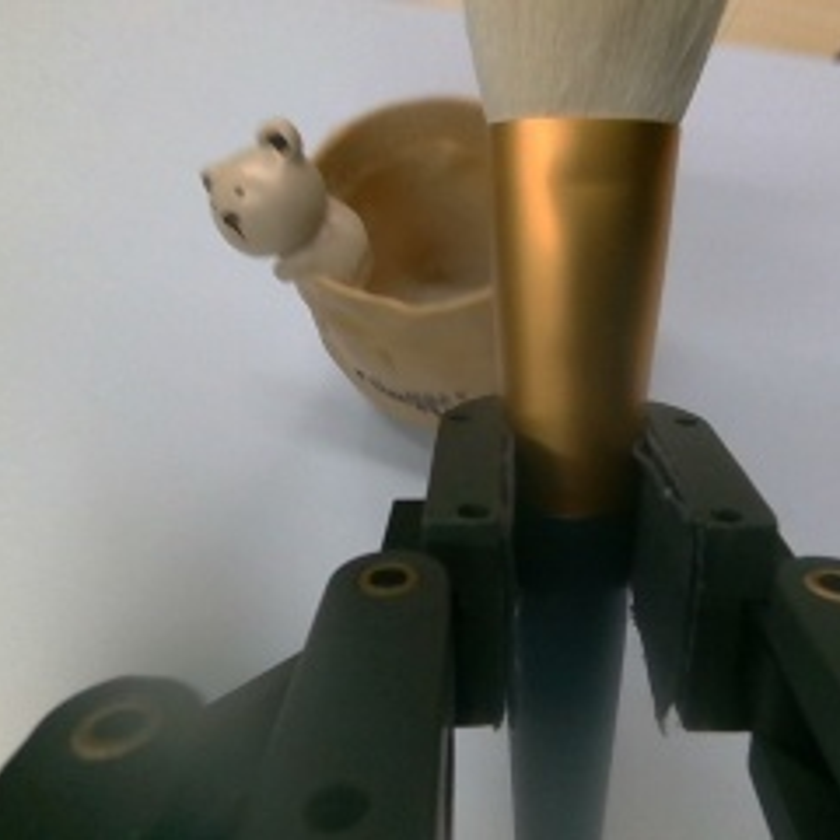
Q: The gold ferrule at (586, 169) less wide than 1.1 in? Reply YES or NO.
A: YES
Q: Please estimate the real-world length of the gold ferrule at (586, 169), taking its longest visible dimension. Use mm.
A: 39 mm
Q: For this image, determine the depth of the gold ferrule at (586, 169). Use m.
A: 0.07 m
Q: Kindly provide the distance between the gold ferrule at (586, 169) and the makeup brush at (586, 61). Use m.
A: 0.01 m
